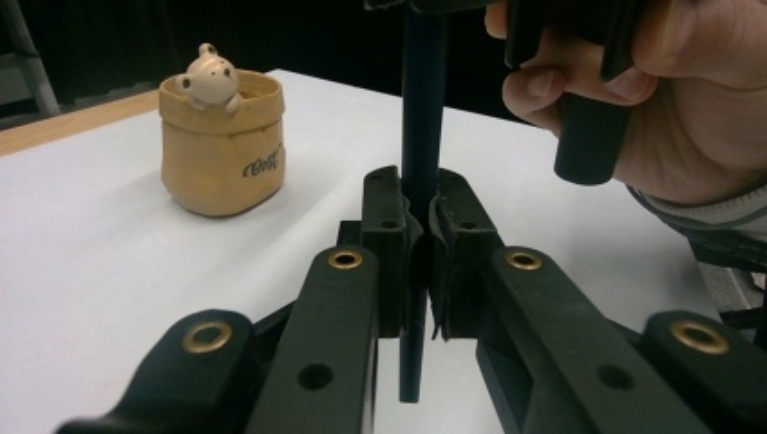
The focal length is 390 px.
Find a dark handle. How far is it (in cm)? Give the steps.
Pixel: (596, 120)
Edge pixels: (561, 136), (619, 150)
Span in pixels = sqrt((619 - 561)**2 + (150 - 136)**2) = 60 px
Physical span ~ 2.3 cm
Depth = focal length * physical span / span in pixels = 390 * 2.3 / 60 = 14.9 cm
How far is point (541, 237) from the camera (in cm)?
28.9
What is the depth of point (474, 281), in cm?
8.3
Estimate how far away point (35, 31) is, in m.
1.44
